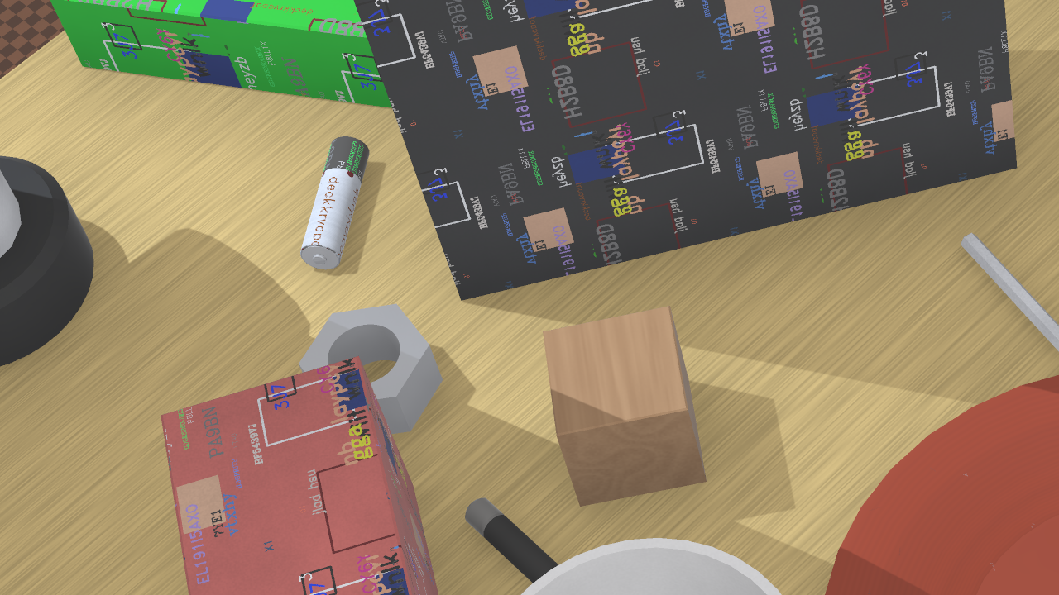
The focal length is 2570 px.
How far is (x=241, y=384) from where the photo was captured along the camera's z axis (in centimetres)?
87.8

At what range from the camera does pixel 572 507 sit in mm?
821

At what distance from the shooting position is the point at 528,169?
0.83 meters

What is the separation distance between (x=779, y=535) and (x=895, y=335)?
0.08 metres

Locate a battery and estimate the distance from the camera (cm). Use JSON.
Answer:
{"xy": [335, 203], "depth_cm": 90.2}

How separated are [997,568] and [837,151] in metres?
0.15

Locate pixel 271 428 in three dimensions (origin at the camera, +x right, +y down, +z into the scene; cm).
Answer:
(-7.7, 3.9, 77.0)

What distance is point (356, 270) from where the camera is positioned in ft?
2.95

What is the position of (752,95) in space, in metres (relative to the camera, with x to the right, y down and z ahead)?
(0.071, -0.065, 0.822)

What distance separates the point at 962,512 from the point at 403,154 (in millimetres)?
259

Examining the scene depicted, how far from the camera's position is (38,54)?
39.31 inches

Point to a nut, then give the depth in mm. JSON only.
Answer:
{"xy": [381, 344], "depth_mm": 865}

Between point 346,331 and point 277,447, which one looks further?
point 346,331

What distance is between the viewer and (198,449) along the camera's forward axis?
0.77 metres

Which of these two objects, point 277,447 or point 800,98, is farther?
point 800,98

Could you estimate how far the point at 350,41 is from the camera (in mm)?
919

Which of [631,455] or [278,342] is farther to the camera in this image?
[278,342]

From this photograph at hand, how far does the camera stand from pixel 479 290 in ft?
2.88

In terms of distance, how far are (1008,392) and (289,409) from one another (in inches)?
8.73
